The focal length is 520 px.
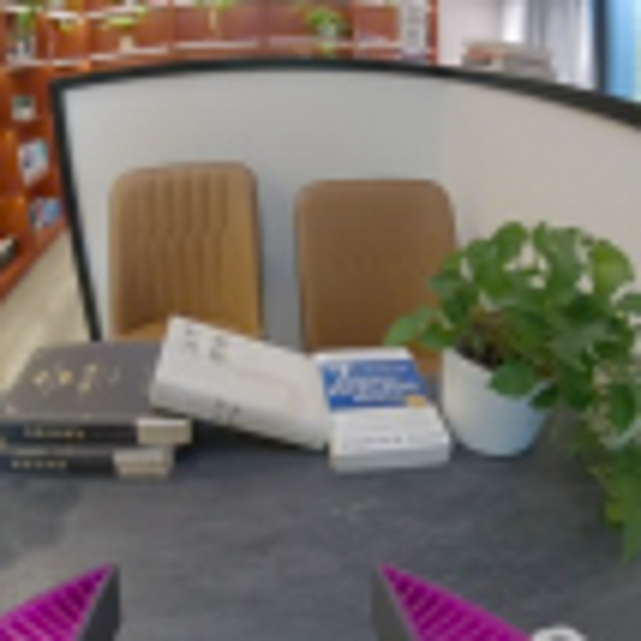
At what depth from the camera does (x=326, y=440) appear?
1.974 ft

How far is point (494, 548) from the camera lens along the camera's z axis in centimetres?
48.8

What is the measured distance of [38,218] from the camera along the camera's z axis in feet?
11.165

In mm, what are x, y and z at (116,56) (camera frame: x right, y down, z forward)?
(-1708, -2425, 4024)

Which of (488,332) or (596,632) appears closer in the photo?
(596,632)

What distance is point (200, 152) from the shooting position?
56.24 inches

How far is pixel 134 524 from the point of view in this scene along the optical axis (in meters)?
0.491

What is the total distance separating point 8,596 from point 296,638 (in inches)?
11.12

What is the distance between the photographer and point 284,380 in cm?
64.3

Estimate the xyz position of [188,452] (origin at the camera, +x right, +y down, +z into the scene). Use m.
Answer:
(-0.154, 0.156, 0.595)

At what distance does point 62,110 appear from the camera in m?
1.315

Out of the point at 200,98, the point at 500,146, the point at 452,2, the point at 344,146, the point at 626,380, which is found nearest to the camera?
the point at 626,380

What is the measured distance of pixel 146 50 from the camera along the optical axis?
4050 millimetres

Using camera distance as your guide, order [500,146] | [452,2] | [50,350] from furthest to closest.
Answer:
[452,2], [500,146], [50,350]

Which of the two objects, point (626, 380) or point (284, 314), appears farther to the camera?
point (284, 314)

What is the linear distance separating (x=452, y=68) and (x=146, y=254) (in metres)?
0.992

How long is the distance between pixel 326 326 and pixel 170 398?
2.264ft

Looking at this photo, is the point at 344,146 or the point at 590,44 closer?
the point at 344,146

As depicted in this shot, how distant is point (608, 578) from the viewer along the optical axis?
1.451 ft

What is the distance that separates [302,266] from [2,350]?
190.0 cm

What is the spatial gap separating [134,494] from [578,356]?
47.8 centimetres

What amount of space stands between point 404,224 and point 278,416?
0.766 meters

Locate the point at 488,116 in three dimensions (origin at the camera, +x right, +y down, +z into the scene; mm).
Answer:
(427, -503, 1179)
